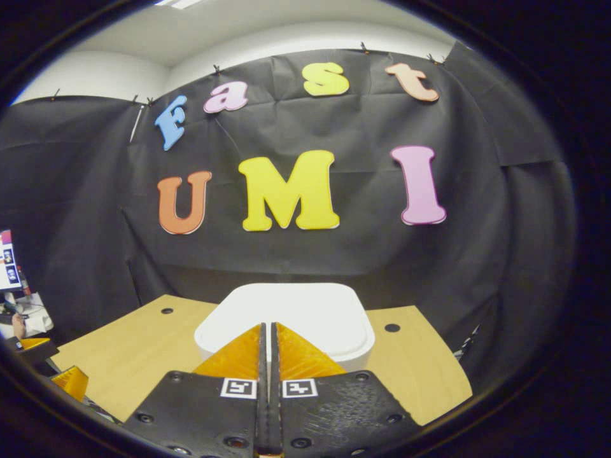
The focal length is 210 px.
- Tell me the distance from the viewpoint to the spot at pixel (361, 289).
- It's 689 mm away.
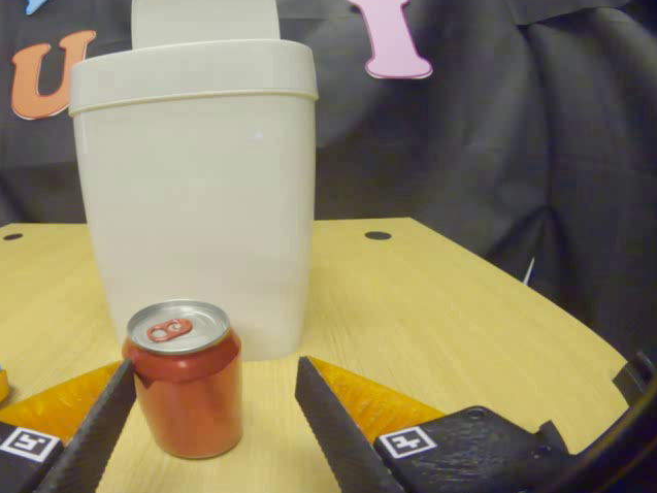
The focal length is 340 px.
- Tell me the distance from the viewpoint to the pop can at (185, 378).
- It's 140 mm away.
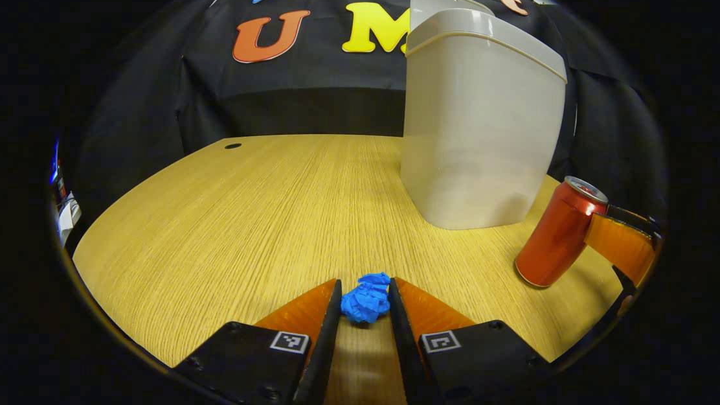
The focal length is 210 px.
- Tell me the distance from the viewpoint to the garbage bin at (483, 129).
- It's 152 mm away.
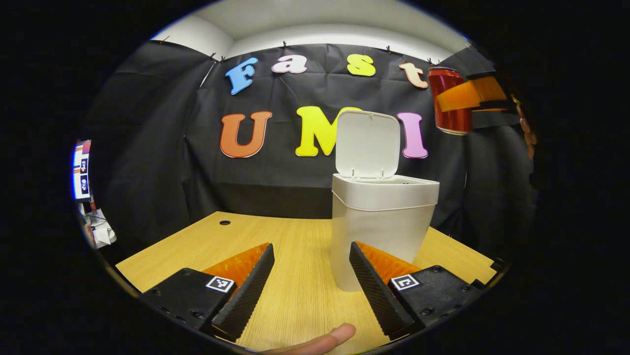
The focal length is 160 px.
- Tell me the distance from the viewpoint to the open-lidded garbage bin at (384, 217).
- It's 211 mm away.
